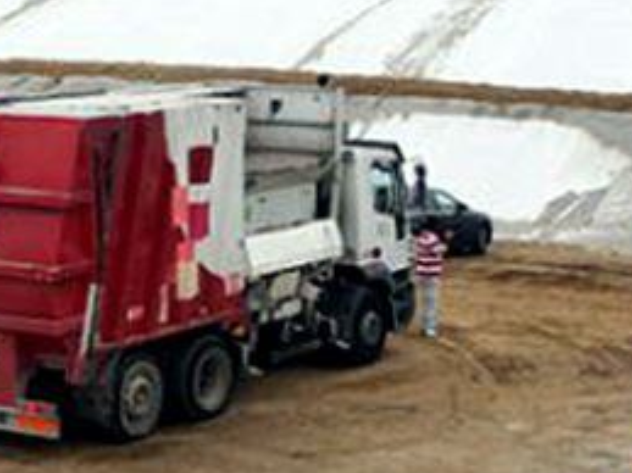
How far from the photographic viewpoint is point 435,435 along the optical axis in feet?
62.7

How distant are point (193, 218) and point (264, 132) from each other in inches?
107

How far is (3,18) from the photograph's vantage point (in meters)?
44.4

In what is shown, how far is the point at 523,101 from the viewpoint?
119 feet

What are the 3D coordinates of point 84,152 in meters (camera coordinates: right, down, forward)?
(-2.17, -0.79, 16.84)

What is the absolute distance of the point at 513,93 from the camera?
3657 cm

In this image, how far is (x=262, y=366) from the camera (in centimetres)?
2162

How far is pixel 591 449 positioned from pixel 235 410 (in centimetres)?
389

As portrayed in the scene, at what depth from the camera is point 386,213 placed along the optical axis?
74.3ft

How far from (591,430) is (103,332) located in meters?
5.39

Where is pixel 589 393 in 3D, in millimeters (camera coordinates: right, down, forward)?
(3127, 1805, 21212)

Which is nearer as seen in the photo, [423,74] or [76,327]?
[76,327]

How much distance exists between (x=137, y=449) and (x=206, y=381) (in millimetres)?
1477

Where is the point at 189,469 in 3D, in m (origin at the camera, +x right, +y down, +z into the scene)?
(-1.23, 2.25, 17.50)

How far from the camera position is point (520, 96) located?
3643 cm

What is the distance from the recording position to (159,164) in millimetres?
17779

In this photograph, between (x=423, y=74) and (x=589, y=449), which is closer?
(x=589, y=449)

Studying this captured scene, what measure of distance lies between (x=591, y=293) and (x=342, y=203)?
7298 millimetres

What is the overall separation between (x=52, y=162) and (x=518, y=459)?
5.45m

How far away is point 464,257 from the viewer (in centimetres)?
3102
